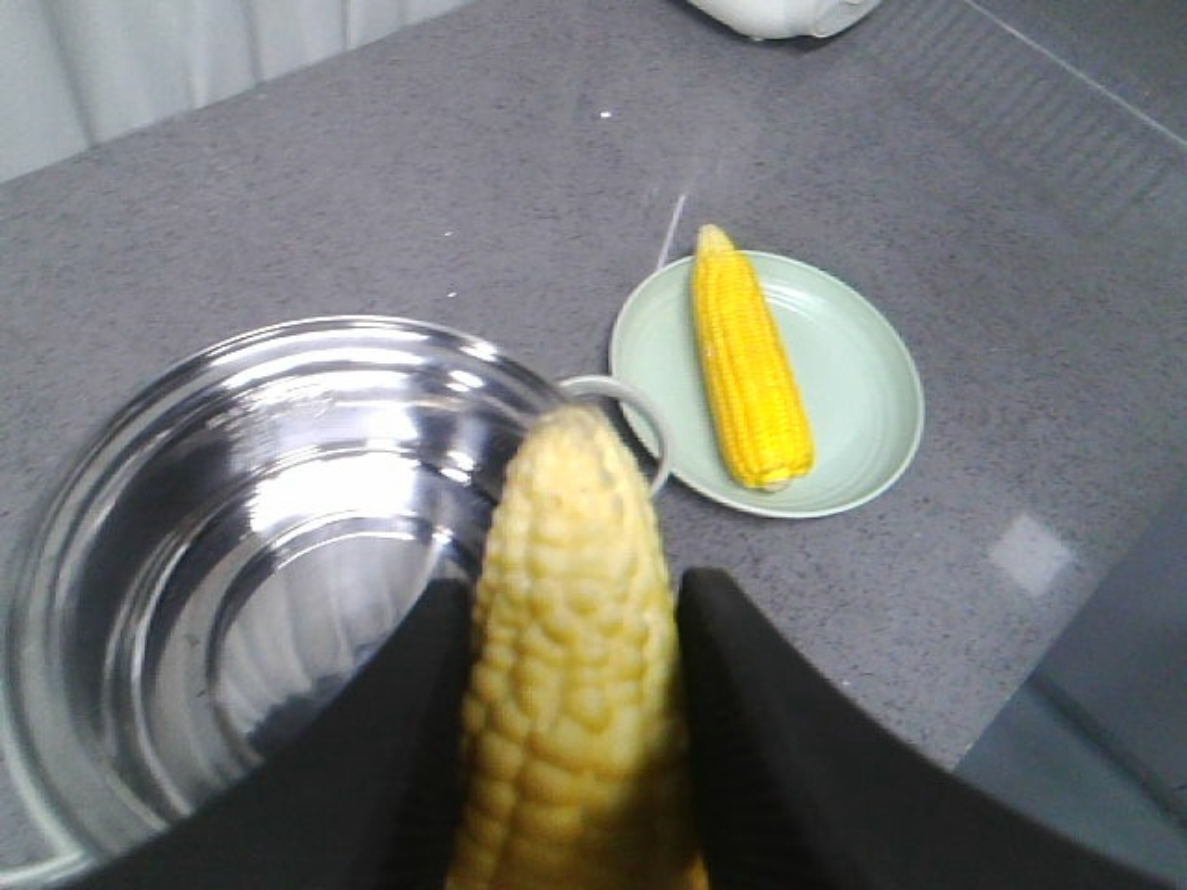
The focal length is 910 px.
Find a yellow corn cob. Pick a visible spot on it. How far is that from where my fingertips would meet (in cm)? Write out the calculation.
Where the fingertips would meet: at (579, 629), depth ~ 12.0 cm
Yellow corn cob: at (765, 436), depth ~ 51.0 cm
Ahead = object depth - fingertip depth = 51.0 - 12.0 = 39.0 cm
Right of the fingertips ~ 10.4 cm
Down from the fingertips ~ -1.0 cm
Straight-line distance = sqrt(ahead**2 + right**2 + down**2) = sqrt(39.0**2 + 10.4**2 + (-1.0)**2) = 40.4 cm
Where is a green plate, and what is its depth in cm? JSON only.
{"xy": [855, 369], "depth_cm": 58.9}
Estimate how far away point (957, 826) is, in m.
0.065
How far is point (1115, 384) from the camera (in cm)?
63.1
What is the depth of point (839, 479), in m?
0.545
